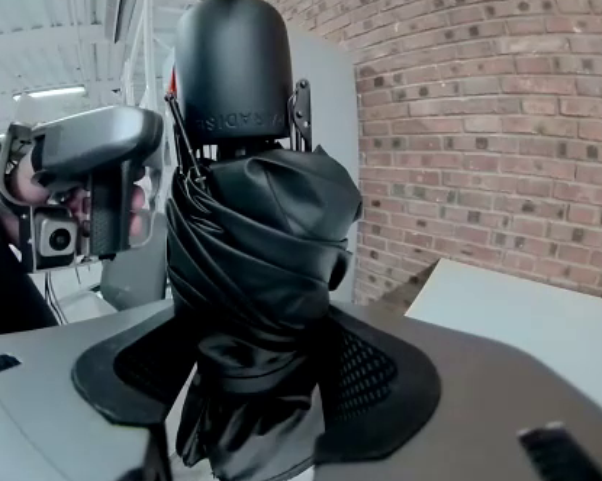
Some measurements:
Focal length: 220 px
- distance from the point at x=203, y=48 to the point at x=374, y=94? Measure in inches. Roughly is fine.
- 34 inches
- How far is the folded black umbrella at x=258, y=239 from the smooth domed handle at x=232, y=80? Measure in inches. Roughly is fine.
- 2 inches
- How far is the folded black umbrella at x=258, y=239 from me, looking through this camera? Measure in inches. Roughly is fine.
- 3 inches
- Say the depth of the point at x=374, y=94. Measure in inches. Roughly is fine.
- 28 inches
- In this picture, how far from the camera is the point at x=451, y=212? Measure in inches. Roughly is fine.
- 28 inches
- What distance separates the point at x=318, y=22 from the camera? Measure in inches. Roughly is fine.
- 27 inches
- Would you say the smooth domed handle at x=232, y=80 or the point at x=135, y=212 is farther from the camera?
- the point at x=135, y=212
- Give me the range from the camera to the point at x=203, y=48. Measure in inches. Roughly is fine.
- 2 inches
